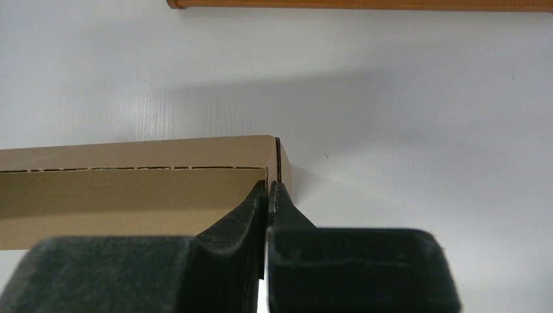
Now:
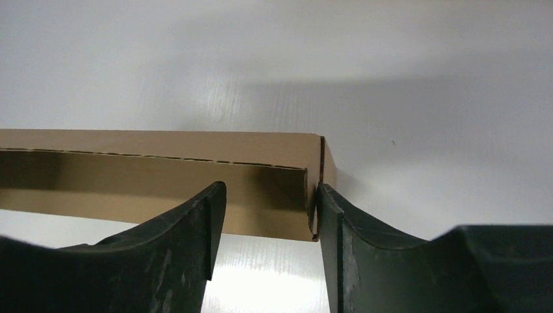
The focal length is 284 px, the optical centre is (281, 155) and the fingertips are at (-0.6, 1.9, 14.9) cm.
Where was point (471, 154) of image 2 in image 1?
[403, 143]
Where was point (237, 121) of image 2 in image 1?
[172, 130]
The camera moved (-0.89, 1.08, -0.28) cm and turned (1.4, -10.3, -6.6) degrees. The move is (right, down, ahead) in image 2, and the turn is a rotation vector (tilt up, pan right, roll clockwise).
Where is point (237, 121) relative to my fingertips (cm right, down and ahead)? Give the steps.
In image 1: (172, 130)
Lens distortion: small
Without the rotation = (172, 130) rotated by (-1.4, 10.3, 6.6) degrees = (230, 129)
Parallax in y = 129 - 121 = 8 px, too small to triangulate
Depth by eye ≈ 37.2 cm
Right of the camera = (x - centre x) * depth / focal length = (237 - 281) * 37.2 / 284 = -5.8 cm
Down from the camera = (y - centre y) * depth / focal length = (121 - 155) * 37.2 / 284 = -4.5 cm
From the fingertips = (right, down, depth) - fingertips = (-5.8, -4.5, 37.2) - (-0.6, 1.9, 14.9) = (-5.2, -6.4, 22.3) cm
If I closed now, would that point be between the fingertips? no
